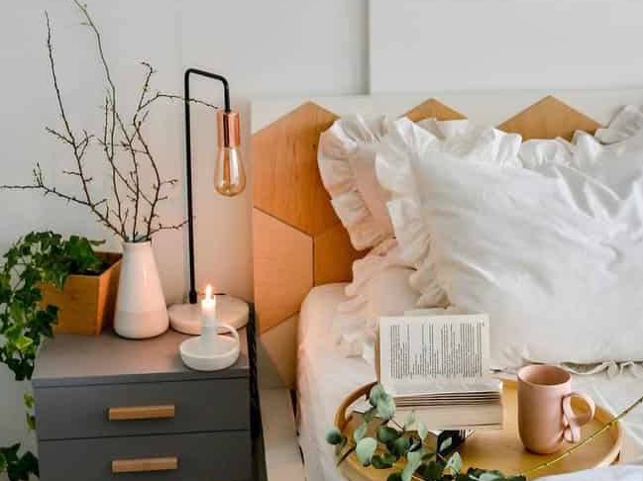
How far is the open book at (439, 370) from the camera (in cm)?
179.3
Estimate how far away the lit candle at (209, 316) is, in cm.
223.0
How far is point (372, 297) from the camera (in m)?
2.25
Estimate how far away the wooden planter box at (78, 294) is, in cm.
234.2
